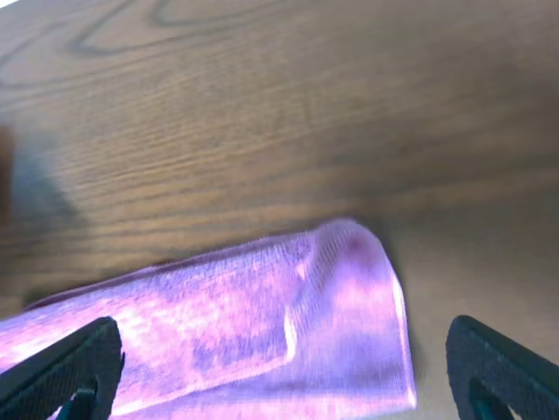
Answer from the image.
range point (46, 169) to point (333, 393) (m) = 0.308
point (482, 147) vs point (121, 258) farther = point (121, 258)
Euclidean point (175, 335)–point (132, 275) (m) = 0.074
shallower of point (46, 169) and point (132, 275) = point (132, 275)
point-to-point distance point (106, 168)–point (121, 258) (m) = 0.082
depth to point (175, 335) (m) = 0.232
